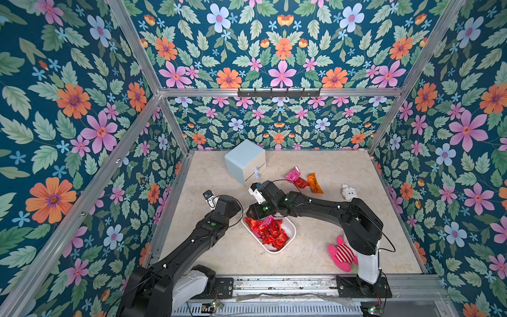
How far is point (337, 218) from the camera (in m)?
0.517
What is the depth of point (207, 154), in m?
1.218
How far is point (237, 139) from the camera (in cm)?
119.9
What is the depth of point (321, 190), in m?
1.028
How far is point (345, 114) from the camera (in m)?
1.071
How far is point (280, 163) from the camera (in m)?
1.160
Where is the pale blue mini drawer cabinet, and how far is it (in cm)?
(247, 161), 96.9 cm
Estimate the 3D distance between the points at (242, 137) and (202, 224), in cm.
68.7
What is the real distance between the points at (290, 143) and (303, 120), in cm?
18.1
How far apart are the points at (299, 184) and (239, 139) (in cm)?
47.1
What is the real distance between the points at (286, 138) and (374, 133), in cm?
53.5
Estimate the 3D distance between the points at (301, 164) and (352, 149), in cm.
37.2
